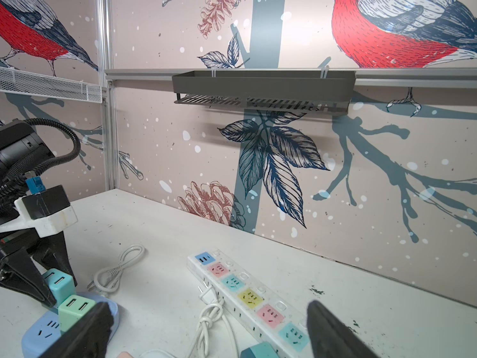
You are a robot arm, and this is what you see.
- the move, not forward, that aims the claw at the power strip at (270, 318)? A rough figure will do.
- Shift 0.10m right and 0.24m down.
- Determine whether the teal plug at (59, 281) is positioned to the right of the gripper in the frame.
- No.
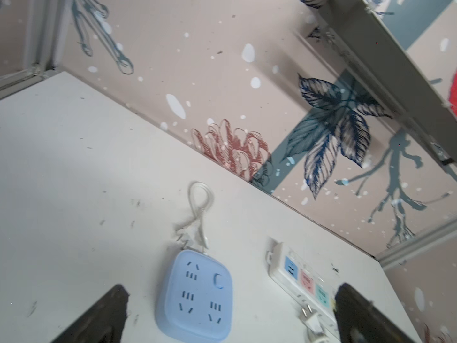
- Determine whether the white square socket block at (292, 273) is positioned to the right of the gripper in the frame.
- Yes.
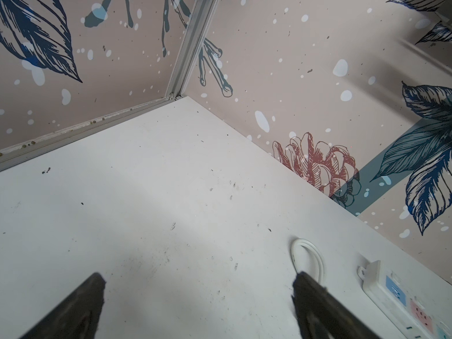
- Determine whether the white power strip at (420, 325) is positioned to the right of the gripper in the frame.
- Yes.
